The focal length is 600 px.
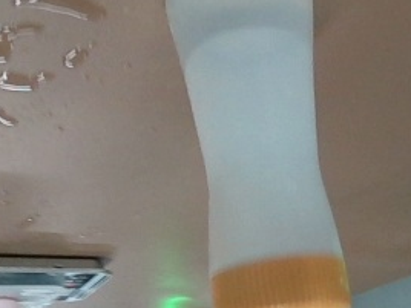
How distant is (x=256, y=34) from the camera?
0.744ft

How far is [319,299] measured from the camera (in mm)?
178

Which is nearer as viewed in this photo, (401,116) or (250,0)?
(250,0)

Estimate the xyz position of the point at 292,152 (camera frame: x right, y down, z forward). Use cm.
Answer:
(3.0, 0.0, 20.3)

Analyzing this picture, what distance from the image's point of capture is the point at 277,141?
0.204m

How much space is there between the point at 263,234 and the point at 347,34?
182 millimetres

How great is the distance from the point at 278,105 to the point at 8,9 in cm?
15.1

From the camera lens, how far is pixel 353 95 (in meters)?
0.397

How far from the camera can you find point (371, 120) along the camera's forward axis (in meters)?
0.434

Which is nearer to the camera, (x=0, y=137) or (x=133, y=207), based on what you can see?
(x=0, y=137)

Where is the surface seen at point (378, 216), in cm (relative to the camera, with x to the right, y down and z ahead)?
(19.7, 7.2, 66.1)

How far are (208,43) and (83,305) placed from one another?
2.609 feet

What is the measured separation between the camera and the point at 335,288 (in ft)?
0.600

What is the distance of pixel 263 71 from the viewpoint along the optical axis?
0.219 metres

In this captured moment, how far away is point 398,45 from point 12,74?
0.221 meters

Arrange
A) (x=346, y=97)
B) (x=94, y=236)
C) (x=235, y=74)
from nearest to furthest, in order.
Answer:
(x=235, y=74)
(x=346, y=97)
(x=94, y=236)

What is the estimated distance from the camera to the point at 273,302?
0.577 ft
